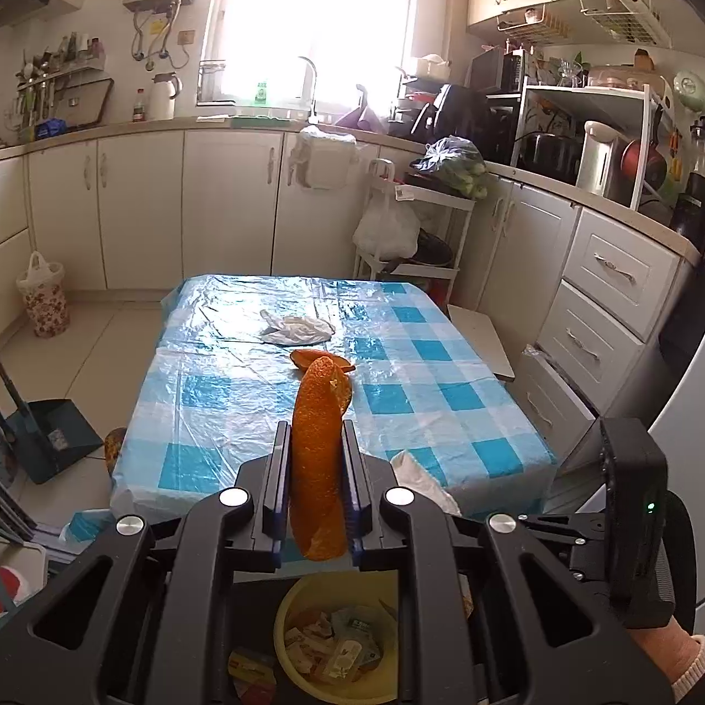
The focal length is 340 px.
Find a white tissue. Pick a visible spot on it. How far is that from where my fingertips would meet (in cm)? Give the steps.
Where the fingertips would meet: pixel (309, 434), depth: about 13.1 cm
White tissue: pixel (292, 329), depth: about 51.9 cm
Forward = object depth - fingertip depth = 51.9 - 13.1 = 38.8 cm
Right of the fingertips: about -2.6 cm
Down from the fingertips: about -5.9 cm
Total distance = sqrt(forward^2 + right^2 + down^2) = sqrt(38.8^2 + (-2.6)^2 + (-5.9)^2) = 39.3 cm
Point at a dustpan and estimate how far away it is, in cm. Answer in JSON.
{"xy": [41, 454], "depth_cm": 60.7}
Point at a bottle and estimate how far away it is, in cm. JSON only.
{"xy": [139, 100], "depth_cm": 123.3}
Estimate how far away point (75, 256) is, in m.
1.199
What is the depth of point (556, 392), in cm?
74.7
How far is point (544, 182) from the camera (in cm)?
76.8
